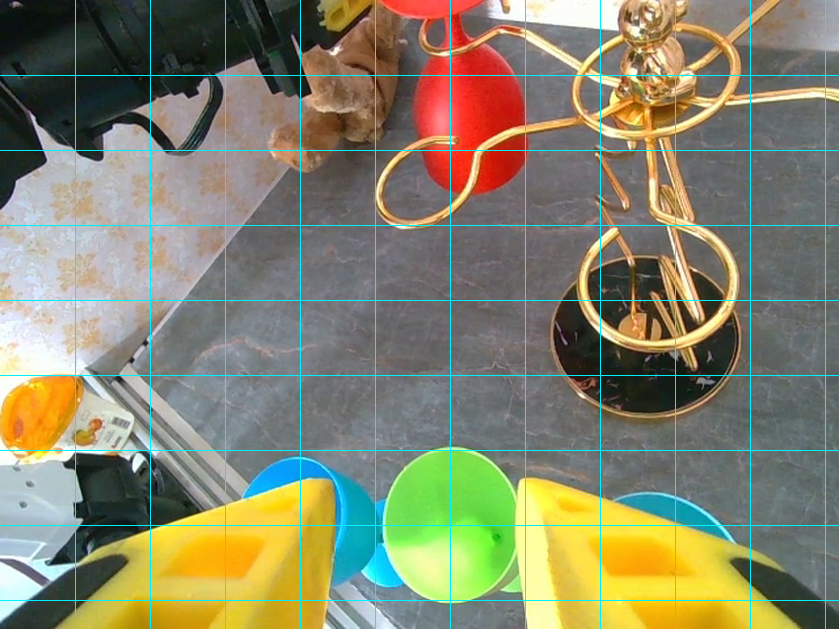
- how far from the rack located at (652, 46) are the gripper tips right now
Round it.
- 0.20 m
